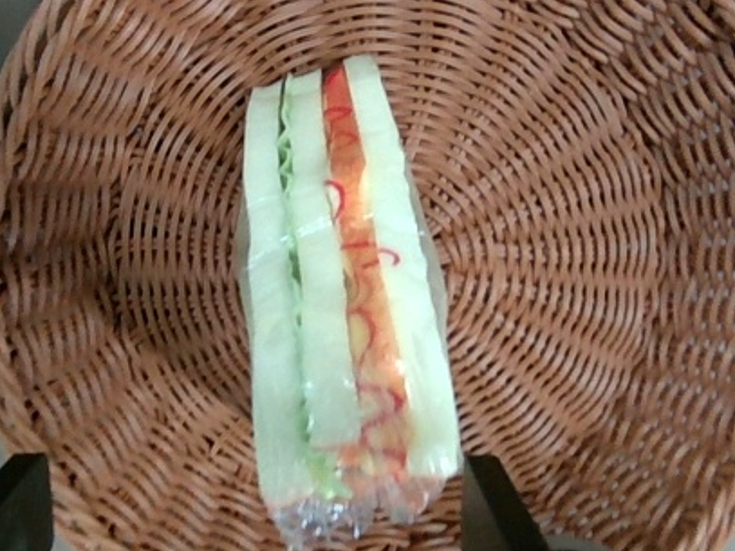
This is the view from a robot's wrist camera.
What's the camera depth reading for the spot at pixel column 313, row 158? Answer in millimeters. No need to be exact. Use a full sentence.
The distance from the camera to the spot at pixel column 313, row 158 comes out to 218 millimeters.
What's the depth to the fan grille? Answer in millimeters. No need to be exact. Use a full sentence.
I don't see a fan grille.
